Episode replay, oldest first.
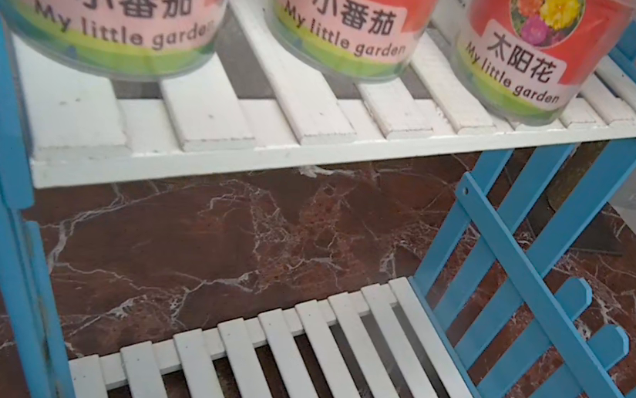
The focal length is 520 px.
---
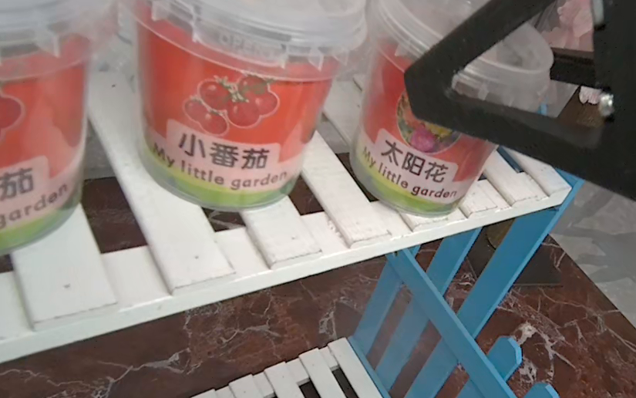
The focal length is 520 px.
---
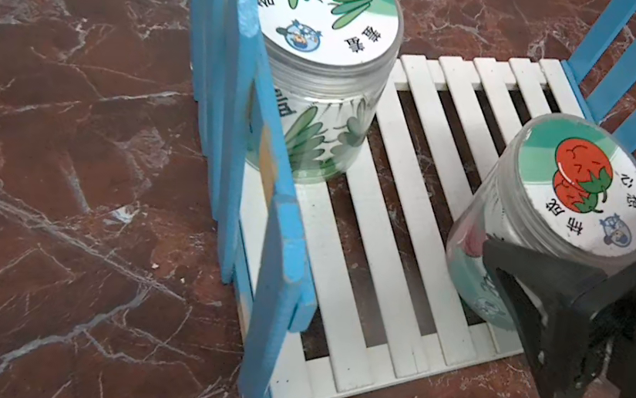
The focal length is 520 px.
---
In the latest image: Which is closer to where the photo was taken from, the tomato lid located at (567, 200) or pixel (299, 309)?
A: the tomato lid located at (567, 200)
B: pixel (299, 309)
B
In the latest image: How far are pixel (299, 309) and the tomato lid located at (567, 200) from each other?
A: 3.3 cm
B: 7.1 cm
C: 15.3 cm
C
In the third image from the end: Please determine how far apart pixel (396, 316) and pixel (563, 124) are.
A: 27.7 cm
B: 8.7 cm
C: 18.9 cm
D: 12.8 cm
A
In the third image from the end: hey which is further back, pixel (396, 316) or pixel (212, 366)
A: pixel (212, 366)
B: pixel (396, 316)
B
